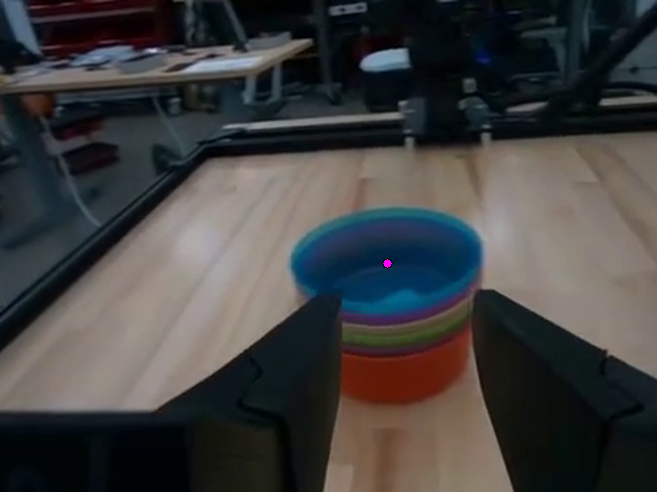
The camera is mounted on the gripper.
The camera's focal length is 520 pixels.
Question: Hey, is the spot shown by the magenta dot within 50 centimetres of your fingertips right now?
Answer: yes

